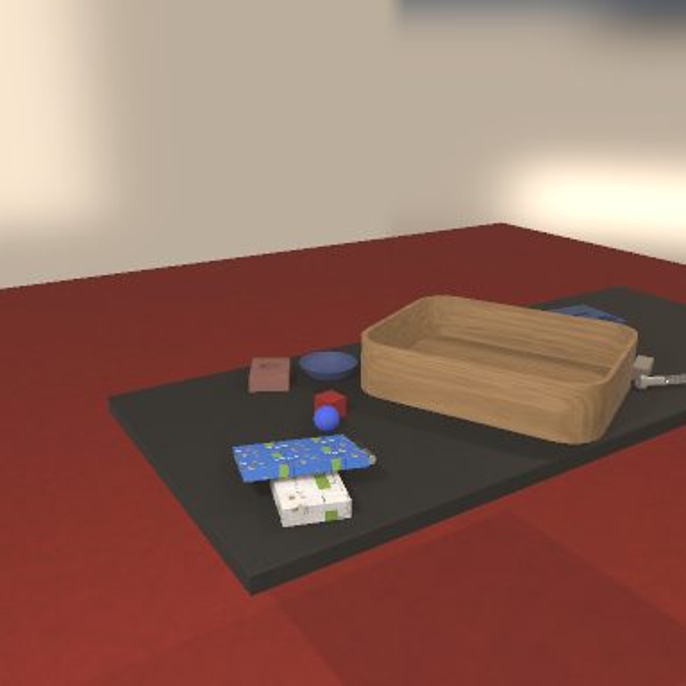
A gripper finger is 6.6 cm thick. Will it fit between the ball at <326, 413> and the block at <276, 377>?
Yes.
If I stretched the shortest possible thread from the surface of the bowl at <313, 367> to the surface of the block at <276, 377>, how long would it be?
1.7 cm.
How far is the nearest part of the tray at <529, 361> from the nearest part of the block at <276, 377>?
12.6 cm.
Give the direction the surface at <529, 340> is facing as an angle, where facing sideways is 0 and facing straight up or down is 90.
0°.
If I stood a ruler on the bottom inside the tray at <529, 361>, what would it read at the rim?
8.5 cm.
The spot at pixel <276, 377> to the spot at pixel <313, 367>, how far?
11.2 cm.
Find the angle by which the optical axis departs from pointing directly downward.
70°.
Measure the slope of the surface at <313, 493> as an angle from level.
0°.
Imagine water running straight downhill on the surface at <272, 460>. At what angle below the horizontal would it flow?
14°.
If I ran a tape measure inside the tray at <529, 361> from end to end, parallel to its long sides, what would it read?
40.0 cm.
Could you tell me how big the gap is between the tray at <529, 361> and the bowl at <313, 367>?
1.3 cm.
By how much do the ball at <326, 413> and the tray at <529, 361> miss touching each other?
12.9 cm.
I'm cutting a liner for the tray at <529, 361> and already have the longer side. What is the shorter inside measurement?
31.8 cm.
